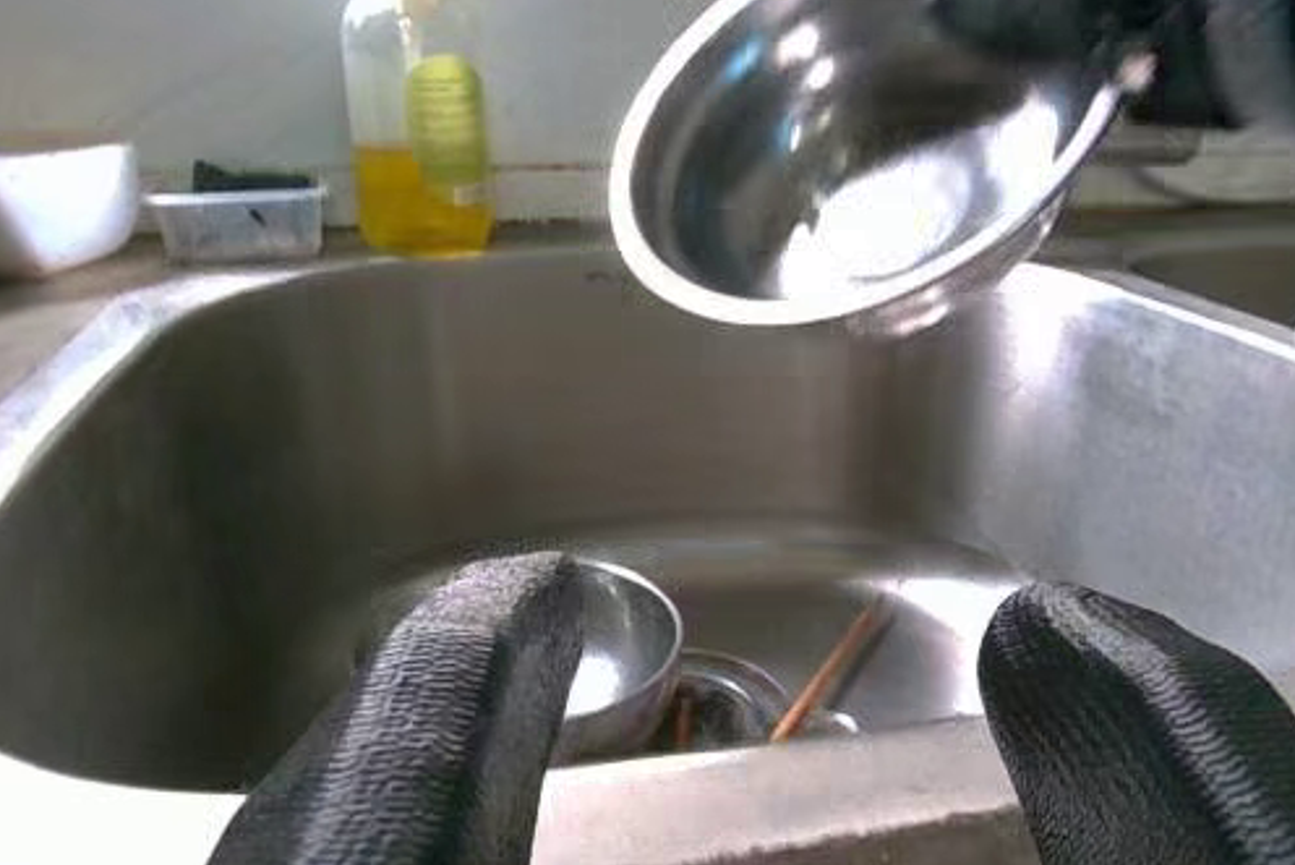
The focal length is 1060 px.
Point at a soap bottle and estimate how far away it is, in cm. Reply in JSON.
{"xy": [405, 32], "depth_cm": 52.1}
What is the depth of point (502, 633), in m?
0.08
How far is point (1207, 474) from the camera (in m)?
0.46
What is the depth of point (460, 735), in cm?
6.7
